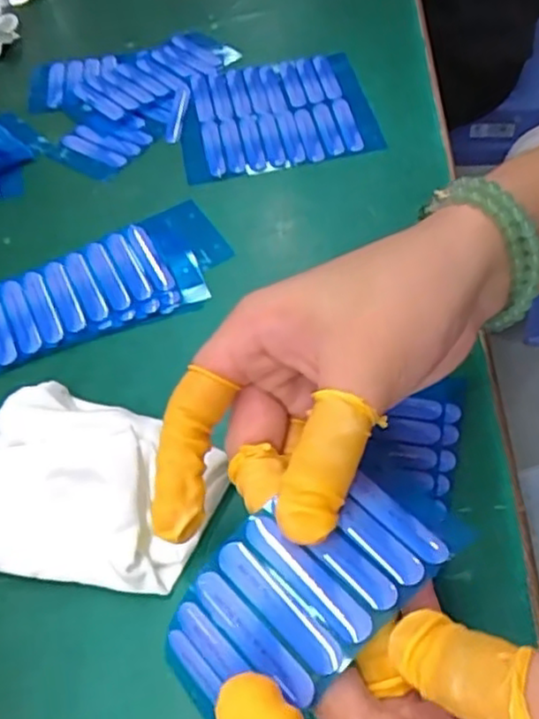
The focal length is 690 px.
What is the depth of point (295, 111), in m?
0.429
